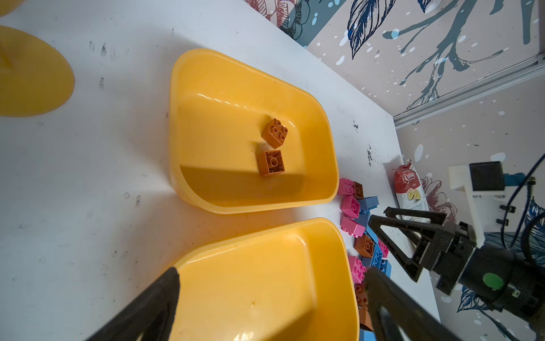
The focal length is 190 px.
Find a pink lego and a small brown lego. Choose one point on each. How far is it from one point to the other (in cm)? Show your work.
Pink lego: at (350, 206), depth ~ 38.9 cm
Small brown lego: at (275, 133), depth ~ 29.4 cm
Difference in the image plane ~ 19.9 cm
Depth difference = 38.9 - 29.4 = 9.5 cm
Total distance = sqrt(difference in the image plane**2 + depth difference**2) = sqrt(19.9**2 + 9.5**2) = 22.1 cm
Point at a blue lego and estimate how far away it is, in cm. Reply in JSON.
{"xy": [370, 203], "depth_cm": 42.4}
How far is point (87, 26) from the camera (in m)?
0.196
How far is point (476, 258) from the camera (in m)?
0.218
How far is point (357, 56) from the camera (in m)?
0.528
